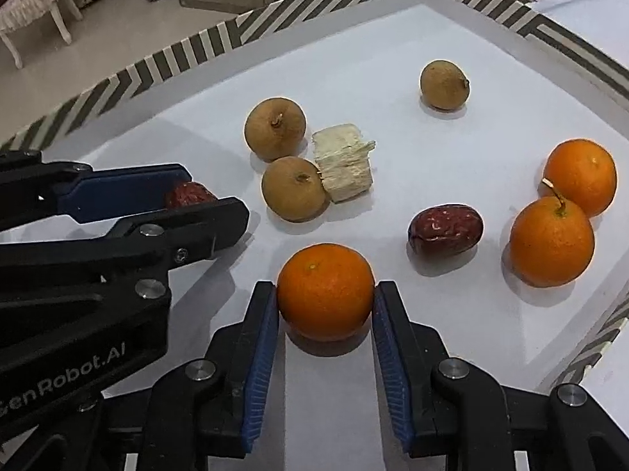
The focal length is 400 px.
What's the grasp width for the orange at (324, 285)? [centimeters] Around 2.9 cm
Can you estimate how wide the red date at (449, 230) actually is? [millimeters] Around 18 mm
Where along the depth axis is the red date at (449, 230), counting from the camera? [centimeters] Around 12.9 cm
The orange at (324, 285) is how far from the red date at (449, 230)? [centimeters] Around 4.8 cm
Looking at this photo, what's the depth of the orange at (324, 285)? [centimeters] Around 11.3 cm
